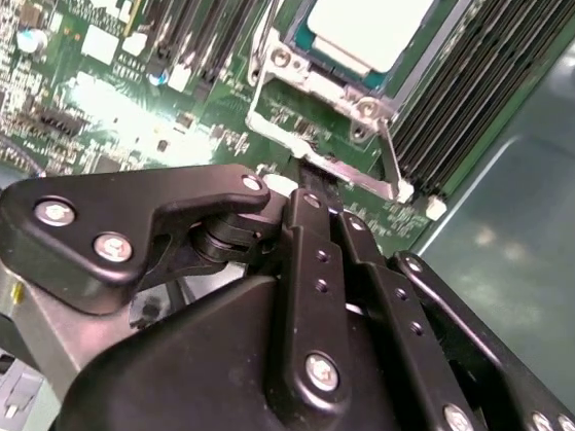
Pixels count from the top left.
<question>Guess how far the cpu cover at column 323, row 75 is from the lens. [mm] Answer in JSON.</question>
<answer>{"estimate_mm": 181}</answer>
<question>Let me know the depth of point column 397, row 228. [mm] Answer in JSON.</question>
<answer>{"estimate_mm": 226}</answer>
<question>When you look at this picture and think about how far things are from the camera, which would you say is nearer, point column 391, row 9 or point column 24, row 263? Answer in JSON.</question>
<answer>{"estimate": "point column 24, row 263"}</answer>
<question>how about point column 332, row 257, is it farther than 70 mm from the camera
Answer in JSON.</question>
<answer>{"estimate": true}</answer>
<question>Would point column 238, row 371 be more than 30 mm from the camera in this shot? Answer in JSON.</question>
<answer>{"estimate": true}</answer>
